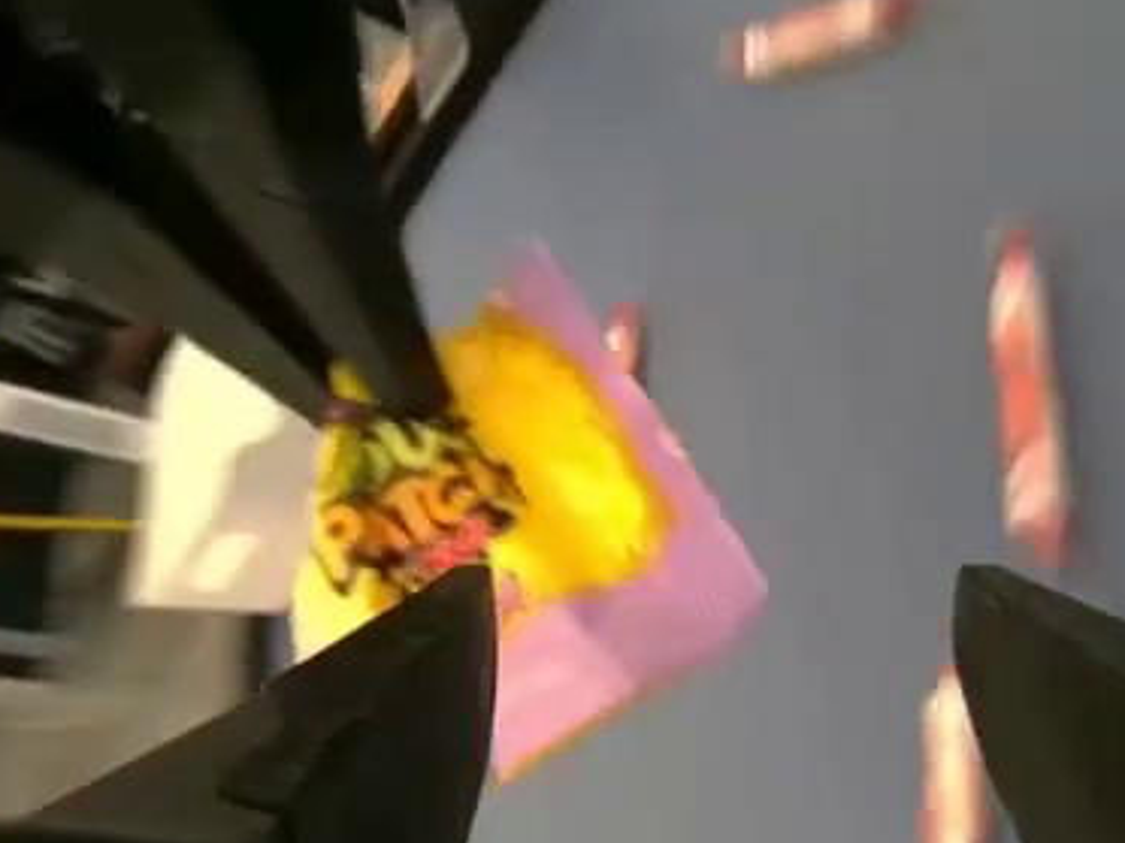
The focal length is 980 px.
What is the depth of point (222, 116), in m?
0.133
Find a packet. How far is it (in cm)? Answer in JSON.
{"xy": [542, 481], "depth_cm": 14.1}
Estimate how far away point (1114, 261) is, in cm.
23.6
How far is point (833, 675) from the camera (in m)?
0.270
